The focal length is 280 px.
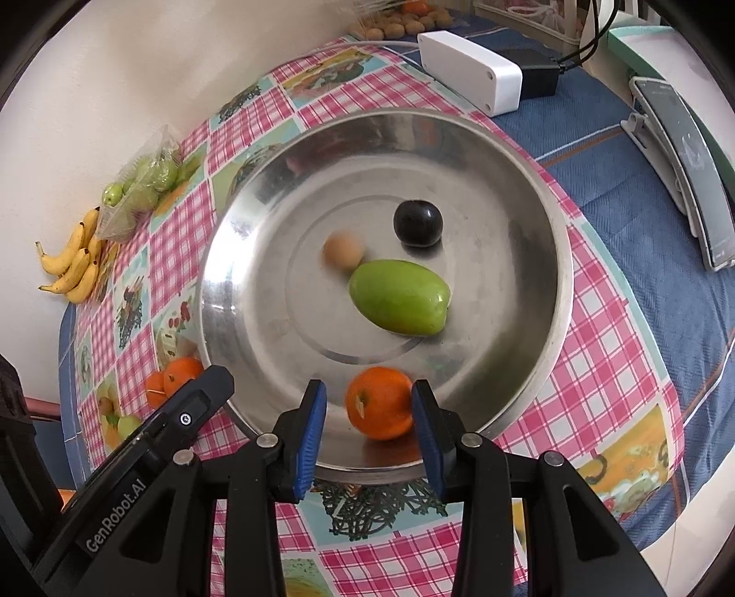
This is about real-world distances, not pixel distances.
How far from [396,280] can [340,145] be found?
0.411ft

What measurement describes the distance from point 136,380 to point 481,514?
13.58 inches

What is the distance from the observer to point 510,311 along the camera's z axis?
13.6 cm

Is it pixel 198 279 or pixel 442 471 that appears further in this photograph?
pixel 198 279

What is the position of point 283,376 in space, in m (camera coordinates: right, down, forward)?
(-0.053, 0.039, 0.172)

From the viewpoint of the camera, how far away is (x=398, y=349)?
6.10 inches

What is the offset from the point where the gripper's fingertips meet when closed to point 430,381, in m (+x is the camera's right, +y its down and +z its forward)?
(0.033, -0.001, 0.016)

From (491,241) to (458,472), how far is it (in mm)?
128

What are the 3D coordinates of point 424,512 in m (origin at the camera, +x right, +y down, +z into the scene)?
(0.033, 0.110, 0.127)

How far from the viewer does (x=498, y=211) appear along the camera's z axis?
0.477ft

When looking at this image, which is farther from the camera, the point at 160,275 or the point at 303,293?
the point at 160,275

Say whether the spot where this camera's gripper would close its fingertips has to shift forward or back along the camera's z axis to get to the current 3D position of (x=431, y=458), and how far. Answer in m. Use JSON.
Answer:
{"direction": "back", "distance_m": 0.052}

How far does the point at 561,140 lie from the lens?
14.5 centimetres

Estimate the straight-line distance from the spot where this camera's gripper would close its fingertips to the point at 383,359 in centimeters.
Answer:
3.1

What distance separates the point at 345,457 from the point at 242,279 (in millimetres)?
143

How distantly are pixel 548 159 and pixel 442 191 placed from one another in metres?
0.089

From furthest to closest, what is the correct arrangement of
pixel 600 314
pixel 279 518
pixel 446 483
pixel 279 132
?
pixel 279 132
pixel 279 518
pixel 600 314
pixel 446 483

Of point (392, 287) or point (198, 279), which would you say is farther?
point (198, 279)

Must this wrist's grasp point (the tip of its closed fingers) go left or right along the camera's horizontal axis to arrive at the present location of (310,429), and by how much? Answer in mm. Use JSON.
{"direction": "left", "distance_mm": 19}

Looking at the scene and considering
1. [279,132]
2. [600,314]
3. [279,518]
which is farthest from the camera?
[279,132]

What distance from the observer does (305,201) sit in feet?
0.645

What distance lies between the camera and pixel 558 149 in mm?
146

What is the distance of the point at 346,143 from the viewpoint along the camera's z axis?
0.588 feet

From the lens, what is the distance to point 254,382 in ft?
0.544

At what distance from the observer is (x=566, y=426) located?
0.374ft

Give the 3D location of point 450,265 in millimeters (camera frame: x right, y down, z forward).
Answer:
(48, -29, 156)

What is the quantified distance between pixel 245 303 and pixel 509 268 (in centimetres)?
17.6
